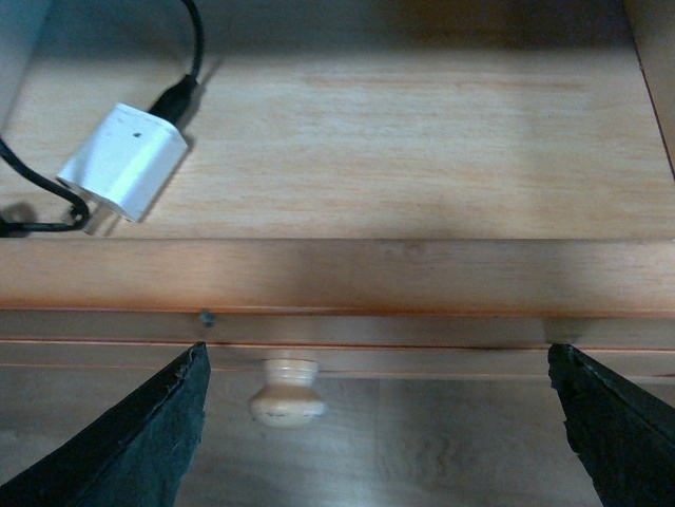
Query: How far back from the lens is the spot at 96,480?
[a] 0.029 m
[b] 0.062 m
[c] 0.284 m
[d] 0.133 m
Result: [b]
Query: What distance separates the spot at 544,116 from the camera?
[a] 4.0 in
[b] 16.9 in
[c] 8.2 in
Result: [c]
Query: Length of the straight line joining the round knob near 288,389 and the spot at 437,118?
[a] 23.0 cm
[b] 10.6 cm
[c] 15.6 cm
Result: [c]
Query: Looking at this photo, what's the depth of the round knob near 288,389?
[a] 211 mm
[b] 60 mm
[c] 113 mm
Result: [c]
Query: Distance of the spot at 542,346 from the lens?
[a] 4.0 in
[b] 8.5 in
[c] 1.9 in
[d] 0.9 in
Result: [a]
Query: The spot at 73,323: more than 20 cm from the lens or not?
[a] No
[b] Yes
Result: [a]
